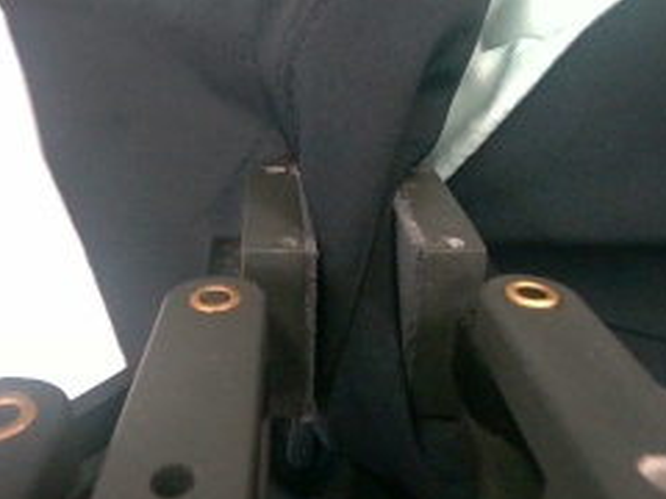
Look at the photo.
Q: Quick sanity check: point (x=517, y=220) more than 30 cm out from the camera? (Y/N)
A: N
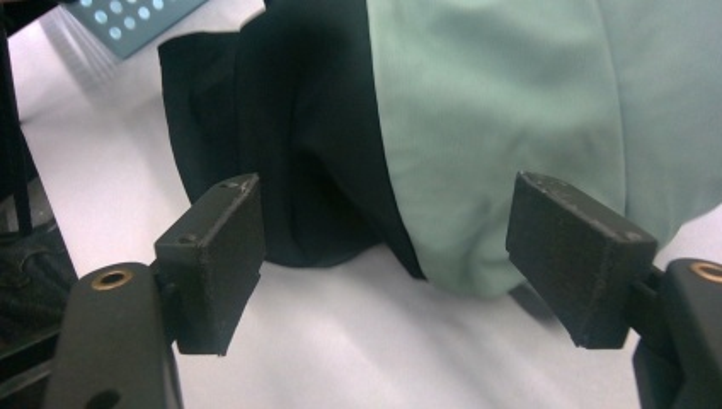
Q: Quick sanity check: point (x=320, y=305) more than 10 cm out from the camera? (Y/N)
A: Y
